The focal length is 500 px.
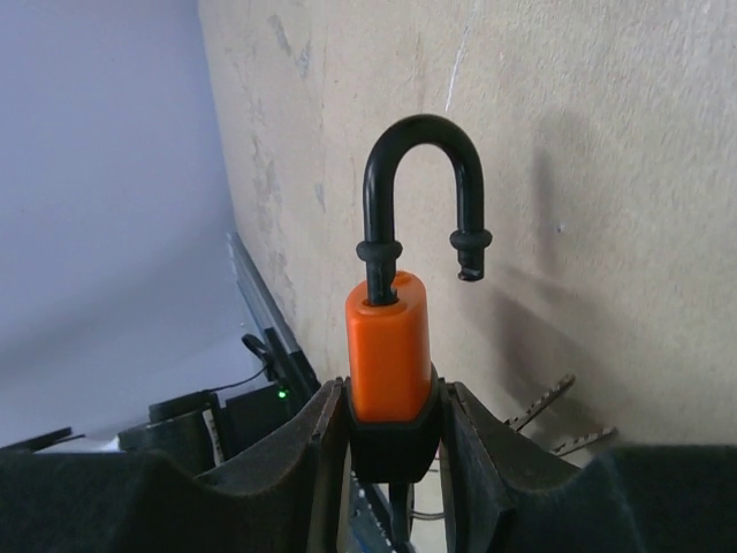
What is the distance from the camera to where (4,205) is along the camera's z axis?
1.865 ft

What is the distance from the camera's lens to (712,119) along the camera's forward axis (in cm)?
8.0

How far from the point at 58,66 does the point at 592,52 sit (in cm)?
57.5

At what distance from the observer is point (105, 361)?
28.12 inches

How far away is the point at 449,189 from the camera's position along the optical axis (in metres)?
0.162

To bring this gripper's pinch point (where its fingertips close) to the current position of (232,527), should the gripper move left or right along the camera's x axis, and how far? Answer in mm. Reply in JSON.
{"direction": "left", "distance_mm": 22}

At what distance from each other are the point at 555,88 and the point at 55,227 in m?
0.634

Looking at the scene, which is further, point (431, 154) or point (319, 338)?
point (319, 338)

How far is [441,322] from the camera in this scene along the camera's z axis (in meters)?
0.190

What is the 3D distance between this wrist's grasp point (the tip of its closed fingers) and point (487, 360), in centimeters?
3.6

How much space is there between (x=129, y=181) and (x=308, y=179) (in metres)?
0.386

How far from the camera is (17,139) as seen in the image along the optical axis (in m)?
0.542

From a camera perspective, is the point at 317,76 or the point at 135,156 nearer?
the point at 317,76

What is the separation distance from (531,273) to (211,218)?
1.943 ft

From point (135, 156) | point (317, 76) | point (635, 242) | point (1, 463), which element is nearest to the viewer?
point (1, 463)

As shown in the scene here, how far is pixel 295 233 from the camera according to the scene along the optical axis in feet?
1.214

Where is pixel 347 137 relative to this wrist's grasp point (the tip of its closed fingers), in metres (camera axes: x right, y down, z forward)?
(-0.018, -0.092, 0.085)

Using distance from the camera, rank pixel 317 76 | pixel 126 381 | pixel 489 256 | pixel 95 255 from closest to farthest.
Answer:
pixel 489 256
pixel 317 76
pixel 95 255
pixel 126 381

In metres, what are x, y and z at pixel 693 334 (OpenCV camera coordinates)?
(0.063, 0.011, 0.092)

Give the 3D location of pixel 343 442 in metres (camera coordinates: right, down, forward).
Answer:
(-0.005, 0.034, 0.103)

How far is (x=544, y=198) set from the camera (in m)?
0.123

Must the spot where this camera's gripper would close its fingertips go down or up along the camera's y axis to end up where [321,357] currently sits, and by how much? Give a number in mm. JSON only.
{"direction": "down", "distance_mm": 34}

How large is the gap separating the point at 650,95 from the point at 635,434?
0.247 feet

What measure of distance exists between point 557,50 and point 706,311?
6.3 centimetres

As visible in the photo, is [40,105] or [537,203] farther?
[40,105]

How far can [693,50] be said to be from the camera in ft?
0.265

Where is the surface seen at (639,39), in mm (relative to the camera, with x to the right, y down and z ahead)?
(50, -44, 89)
